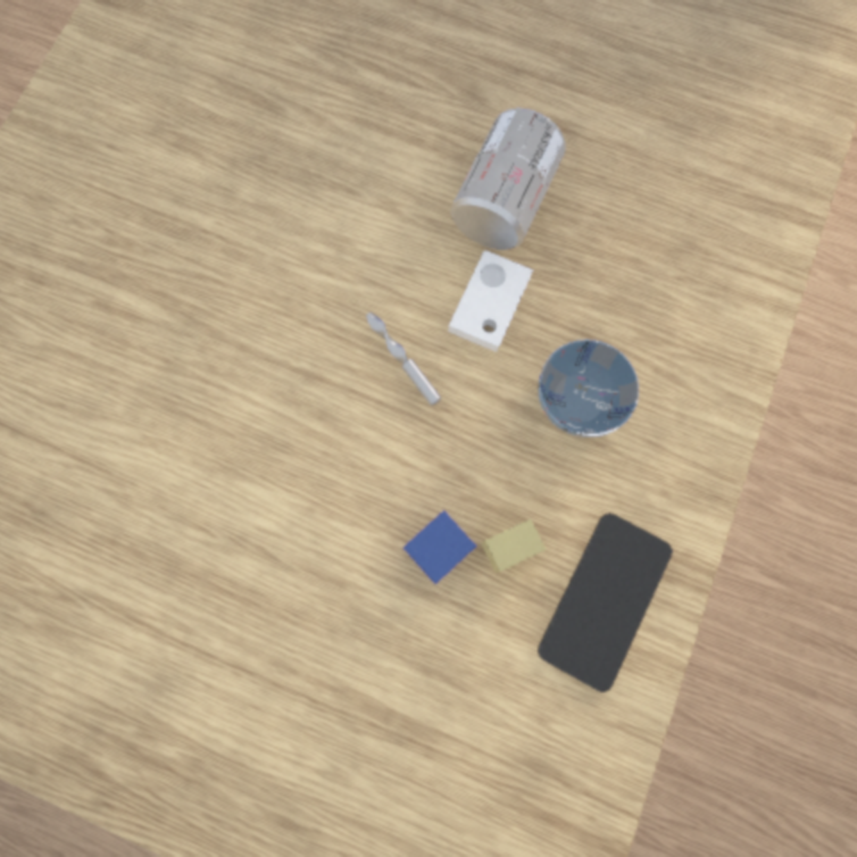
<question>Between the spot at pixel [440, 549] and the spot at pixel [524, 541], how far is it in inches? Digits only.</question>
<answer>3</answer>
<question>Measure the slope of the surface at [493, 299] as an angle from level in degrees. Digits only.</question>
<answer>0</answer>
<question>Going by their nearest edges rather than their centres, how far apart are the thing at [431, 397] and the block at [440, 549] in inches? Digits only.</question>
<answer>4</answer>
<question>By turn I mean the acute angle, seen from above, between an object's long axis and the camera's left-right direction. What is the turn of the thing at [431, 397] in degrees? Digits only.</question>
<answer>54</answer>
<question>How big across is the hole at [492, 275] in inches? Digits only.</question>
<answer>1</answer>
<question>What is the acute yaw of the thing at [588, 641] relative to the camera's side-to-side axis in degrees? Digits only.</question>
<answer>62</answer>
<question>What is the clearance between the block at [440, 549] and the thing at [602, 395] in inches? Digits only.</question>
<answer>5</answer>
